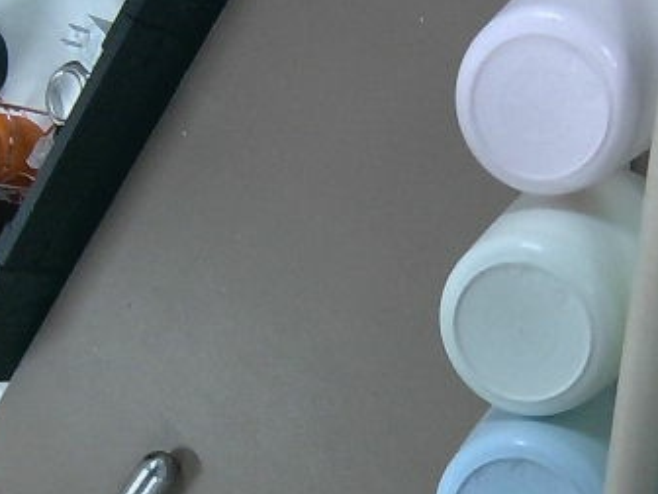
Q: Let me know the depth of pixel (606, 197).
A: roughly 28.7 cm
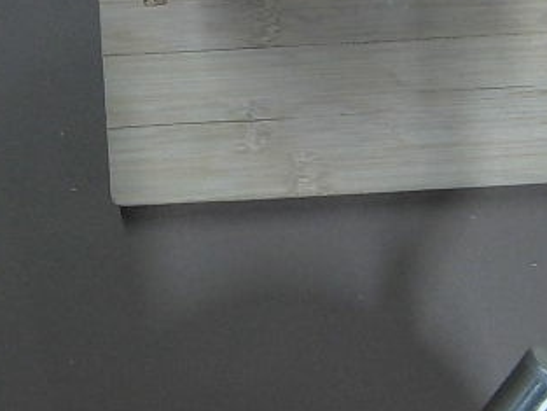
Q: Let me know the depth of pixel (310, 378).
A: roughly 36.3 cm
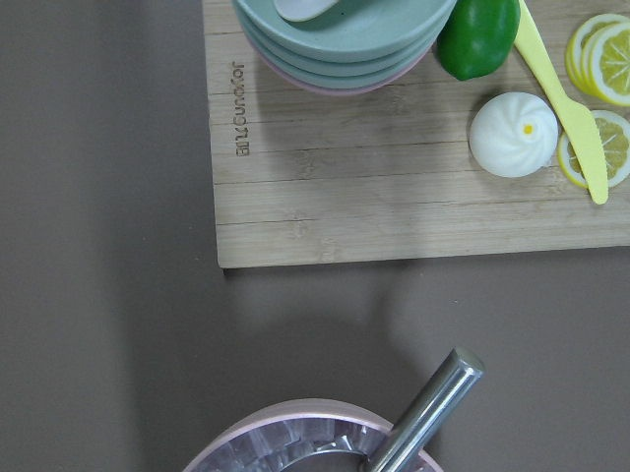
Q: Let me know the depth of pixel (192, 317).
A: roughly 35.8 cm
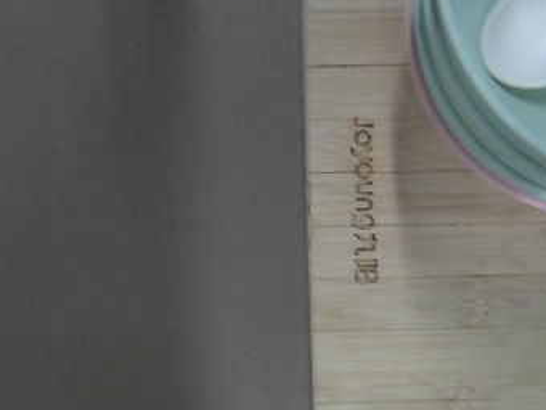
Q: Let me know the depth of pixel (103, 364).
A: roughly 32.6 cm
